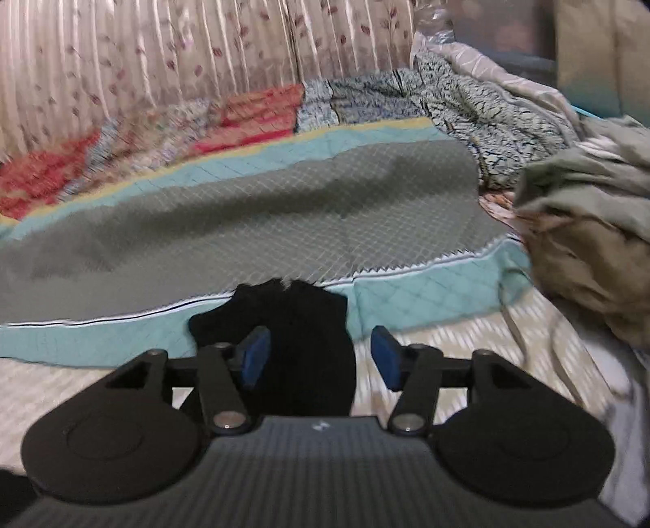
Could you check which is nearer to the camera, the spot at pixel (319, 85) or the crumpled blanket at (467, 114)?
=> crumpled blanket at (467, 114)
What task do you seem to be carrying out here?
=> I seem to be handling a piece of black cloth, perhaps to pick it up or fold it.
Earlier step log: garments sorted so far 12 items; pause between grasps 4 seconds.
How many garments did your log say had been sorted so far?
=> 12 items
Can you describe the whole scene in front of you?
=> My two-fingered gripper is held over a surface covered in layered fabrics, with a dark piece of cloth just beyond the fingers. Behind it lies a grey cloth with teal borders, with red and black-and-white patterned fabrics further back. A patterned curtain-like cloth hangs at the back, and grey-green and brown cloth is heaped on the right.
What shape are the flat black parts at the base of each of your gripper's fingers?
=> Round, like discs
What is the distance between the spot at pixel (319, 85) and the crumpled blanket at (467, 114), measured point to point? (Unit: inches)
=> 18.2
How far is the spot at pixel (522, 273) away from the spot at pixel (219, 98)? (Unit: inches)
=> 33.8
